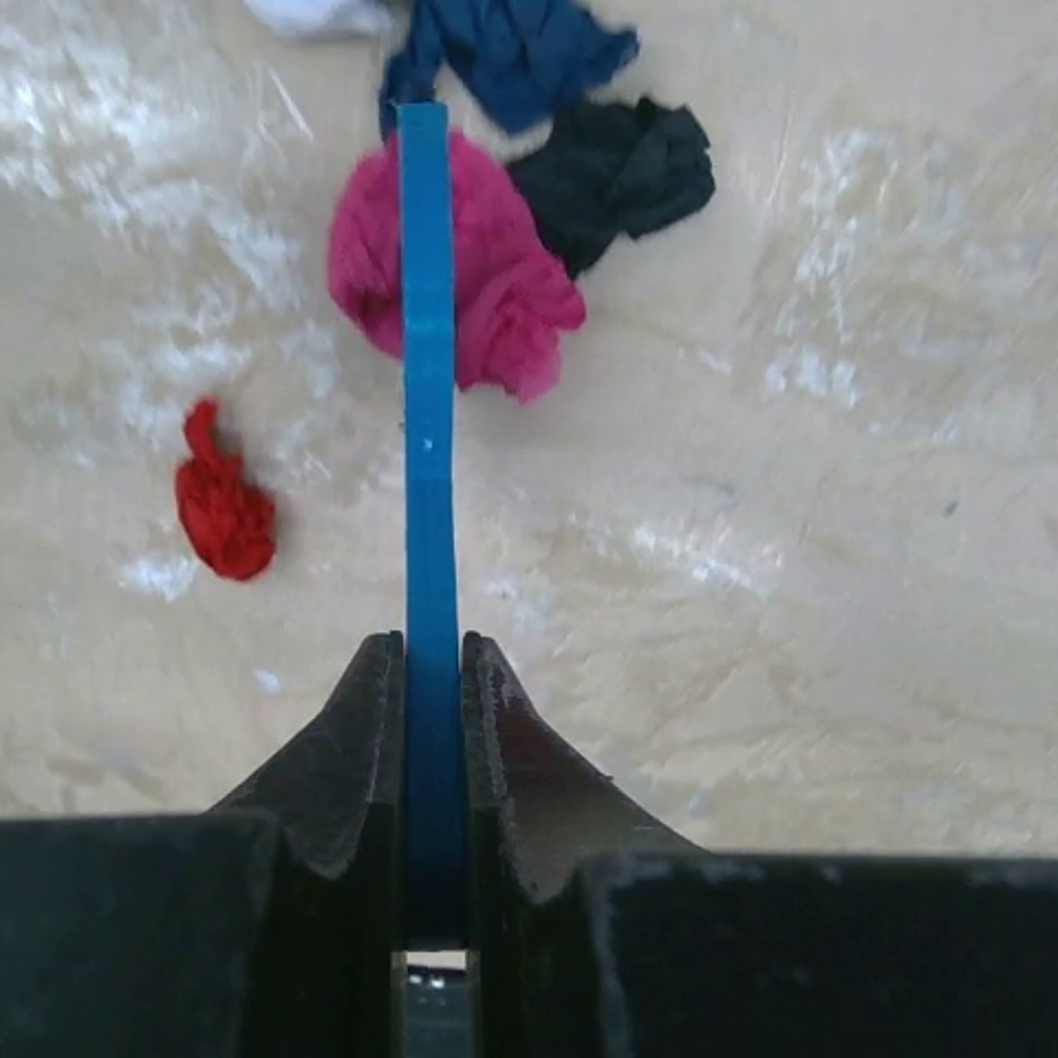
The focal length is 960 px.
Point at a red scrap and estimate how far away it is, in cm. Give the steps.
Location: (223, 505)
Edge pixels: (180, 515), (243, 479)
Size in the image = sqrt((243 - 180)^2 + (515 - 479)^2) = 73 px
Actual size: about 2.1 cm
Depth = focal length * actual size / size in the image = 960 * 2.1 / 73 = 27.6 cm
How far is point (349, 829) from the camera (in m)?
0.078
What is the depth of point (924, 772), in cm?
32.1
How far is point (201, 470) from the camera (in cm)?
27.2
